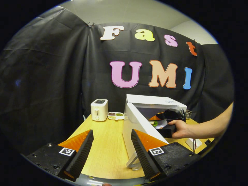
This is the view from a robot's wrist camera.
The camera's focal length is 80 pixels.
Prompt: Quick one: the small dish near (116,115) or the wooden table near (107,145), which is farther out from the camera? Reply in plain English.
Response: The farther one is the small dish.

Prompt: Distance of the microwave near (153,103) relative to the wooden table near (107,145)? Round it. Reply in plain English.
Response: Close to 36 cm.

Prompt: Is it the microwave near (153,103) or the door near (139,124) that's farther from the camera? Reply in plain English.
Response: the microwave

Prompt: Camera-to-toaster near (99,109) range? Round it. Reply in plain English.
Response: It's about 59 cm away.

